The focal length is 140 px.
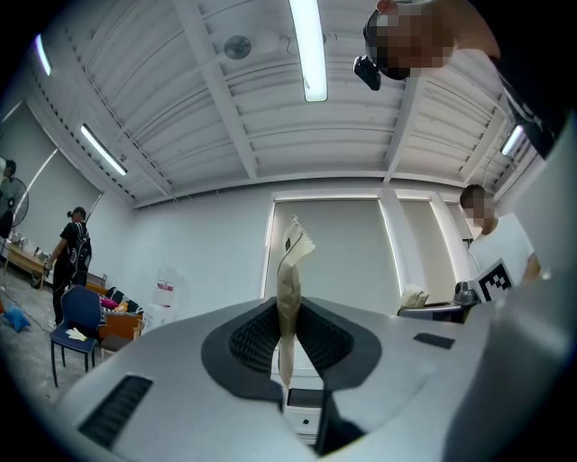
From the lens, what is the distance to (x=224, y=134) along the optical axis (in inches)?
58.48

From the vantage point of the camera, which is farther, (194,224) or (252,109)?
(194,224)

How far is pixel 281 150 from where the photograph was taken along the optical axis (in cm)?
170.4

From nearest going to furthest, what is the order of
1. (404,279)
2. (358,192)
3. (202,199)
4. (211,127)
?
(404,279) < (211,127) < (358,192) < (202,199)

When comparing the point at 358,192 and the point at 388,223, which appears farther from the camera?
the point at 358,192

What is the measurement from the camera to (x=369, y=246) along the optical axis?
156.3 cm

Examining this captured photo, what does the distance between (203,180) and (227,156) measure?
30.61 inches

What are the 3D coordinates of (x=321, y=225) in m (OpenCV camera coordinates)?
(0.452, -0.086, 1.812)

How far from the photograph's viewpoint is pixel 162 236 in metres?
1.989

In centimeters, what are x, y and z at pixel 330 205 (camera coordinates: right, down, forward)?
(62.6, -38.9, 194.3)

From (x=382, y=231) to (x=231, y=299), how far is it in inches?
80.86

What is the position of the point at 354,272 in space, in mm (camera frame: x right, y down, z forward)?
(772, 481, 1448)

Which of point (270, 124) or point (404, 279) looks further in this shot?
point (270, 124)

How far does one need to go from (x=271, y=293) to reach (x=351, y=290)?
0.898 m

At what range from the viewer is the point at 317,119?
4.287ft

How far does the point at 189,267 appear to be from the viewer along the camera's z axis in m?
1.588

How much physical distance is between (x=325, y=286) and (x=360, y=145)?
1856 mm

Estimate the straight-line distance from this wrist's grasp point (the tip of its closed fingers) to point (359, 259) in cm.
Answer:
166.4

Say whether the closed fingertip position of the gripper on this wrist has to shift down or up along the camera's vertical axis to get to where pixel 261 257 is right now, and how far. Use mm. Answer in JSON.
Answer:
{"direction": "down", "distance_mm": 242}

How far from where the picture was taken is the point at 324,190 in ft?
6.180

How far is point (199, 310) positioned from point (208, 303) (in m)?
0.160

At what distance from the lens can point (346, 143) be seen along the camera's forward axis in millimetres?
1525

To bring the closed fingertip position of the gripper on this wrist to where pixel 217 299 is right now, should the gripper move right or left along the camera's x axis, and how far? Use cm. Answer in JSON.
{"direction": "left", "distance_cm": 79.6}

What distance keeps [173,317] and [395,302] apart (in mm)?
2695

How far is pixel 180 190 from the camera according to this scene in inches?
86.91

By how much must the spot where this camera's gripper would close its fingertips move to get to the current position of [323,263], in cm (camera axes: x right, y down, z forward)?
(40.9, 32.2, 145.5)

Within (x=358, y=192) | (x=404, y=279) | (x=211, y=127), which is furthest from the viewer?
(x=358, y=192)
